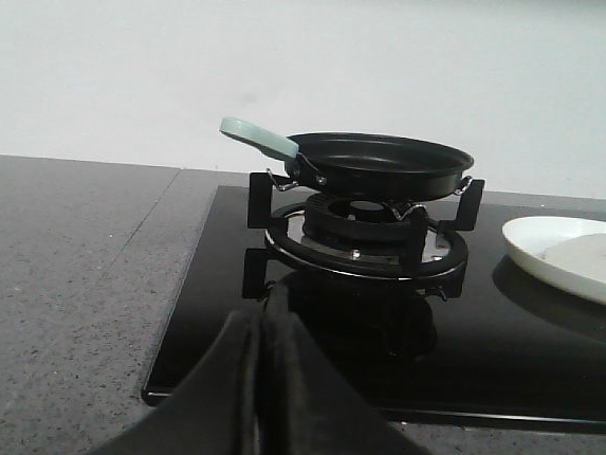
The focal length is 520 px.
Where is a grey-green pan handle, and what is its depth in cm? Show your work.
Pixel: (278, 147)
Opposite edges: (221, 124), (295, 154)
Apparent size = sqrt((295 - 221)^2 + (154 - 124)^2) = 80 px
Actual size ≈ 5.4 cm
Depth = focal length * actual size / apparent size = 520 * 5.4 / 80 = 35.1 cm
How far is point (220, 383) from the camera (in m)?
0.087
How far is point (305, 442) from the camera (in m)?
0.070
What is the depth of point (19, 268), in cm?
38.6
